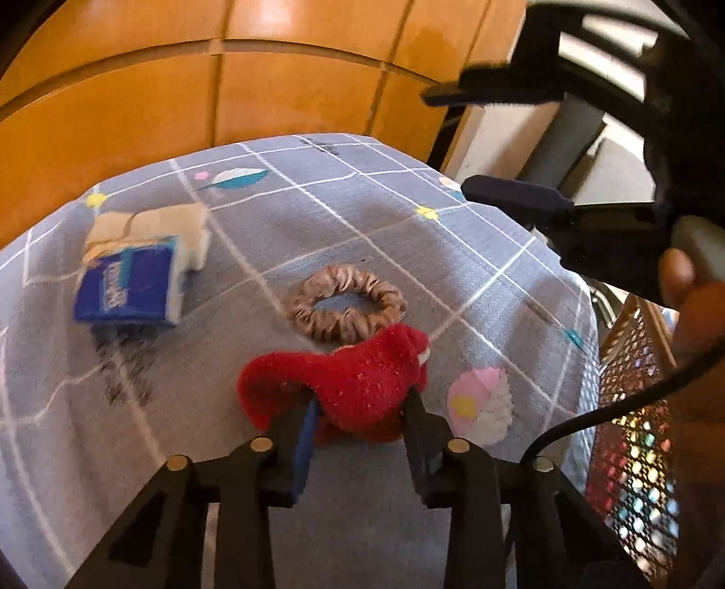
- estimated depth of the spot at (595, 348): 9.3in.
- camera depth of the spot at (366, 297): 7.5in.
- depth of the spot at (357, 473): 4.5in.
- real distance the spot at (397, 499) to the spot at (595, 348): 11.0in.
